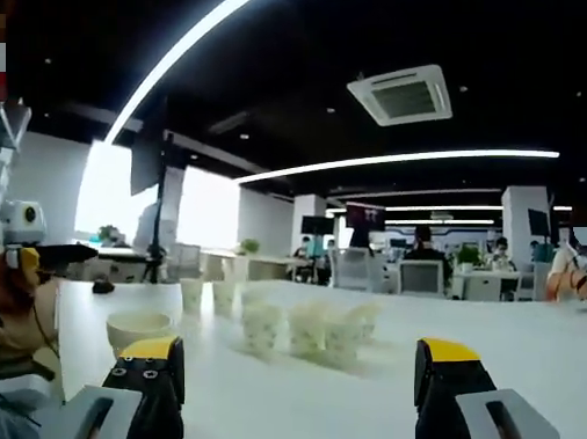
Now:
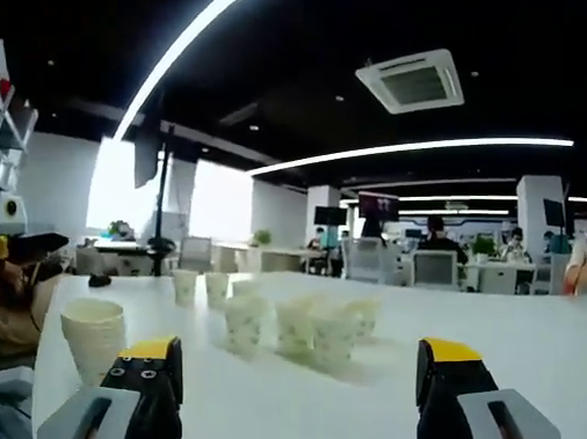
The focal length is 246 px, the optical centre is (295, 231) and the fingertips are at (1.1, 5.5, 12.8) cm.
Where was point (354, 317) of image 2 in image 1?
[359, 321]
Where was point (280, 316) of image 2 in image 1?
[292, 322]
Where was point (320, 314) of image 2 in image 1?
[332, 319]
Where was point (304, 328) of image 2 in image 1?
[317, 332]
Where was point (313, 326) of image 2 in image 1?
[327, 329]
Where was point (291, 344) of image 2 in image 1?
[305, 347]
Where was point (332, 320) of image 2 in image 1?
[342, 324]
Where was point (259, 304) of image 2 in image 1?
[274, 311]
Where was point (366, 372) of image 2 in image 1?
[367, 371]
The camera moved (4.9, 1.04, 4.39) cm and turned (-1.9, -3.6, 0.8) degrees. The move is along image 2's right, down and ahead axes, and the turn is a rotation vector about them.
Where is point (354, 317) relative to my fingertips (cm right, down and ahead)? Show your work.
Match in image 1: (359, 321)
Lens distortion: too large to triangulate
Depth ≈ 32.5 cm
Right of the camera ≈ 8.3 cm
Down from the camera ≈ 12.3 cm
From the fingertips = (right, down, depth) − fingertips = (8.3, 12.3, 32.5) − (1.1, 5.5, 12.8) = (7.2, 6.8, 19.7) cm
Between the fingers? no
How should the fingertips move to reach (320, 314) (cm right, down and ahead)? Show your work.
Match in image 1: (332, 319)
Lens distortion: small
With the camera's turn undone = (332, 319) rotated by (1.9, 3.6, -0.8) degrees = (349, 310)
Disparity in x = 349 − 320 = 29 px
Pixels from centre = 349 − 295 = 54 px
Depth = (focal length × move right − pixels from centre × move ahead) ÷ disparity = (246 × 4.9 − 54 × 4.39) ÷ 29 = (1205.4 − 237.06) ÷ 29 = 968.34 ÷ 29 = 33.4 cm
Right of the camera ≈ 3.6 cm
Down from the camera ≈ 11.9 cm
From the fingertips = (right, down, depth) − fingertips = (3.6, 11.9, 33.4) − (1.1, 5.5, 12.8) = (2.5, 6.4, 20.6) cm
Between the fingers? no
